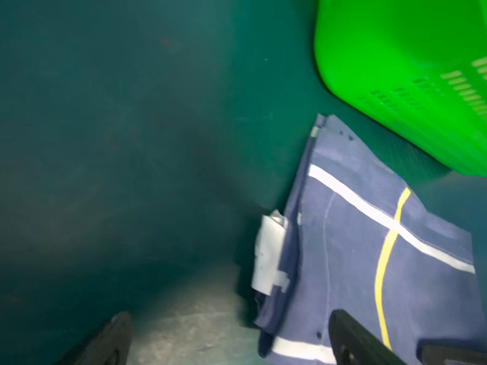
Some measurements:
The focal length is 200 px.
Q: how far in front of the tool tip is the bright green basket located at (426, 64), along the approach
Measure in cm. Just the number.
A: 5.8
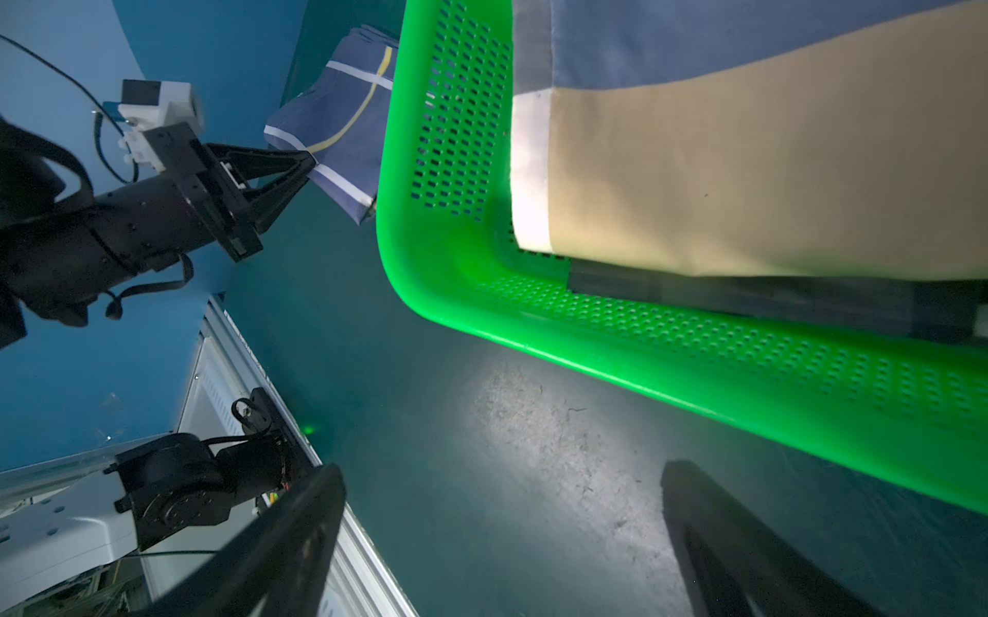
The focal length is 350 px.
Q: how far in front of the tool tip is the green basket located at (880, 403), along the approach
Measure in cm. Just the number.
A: 3.3
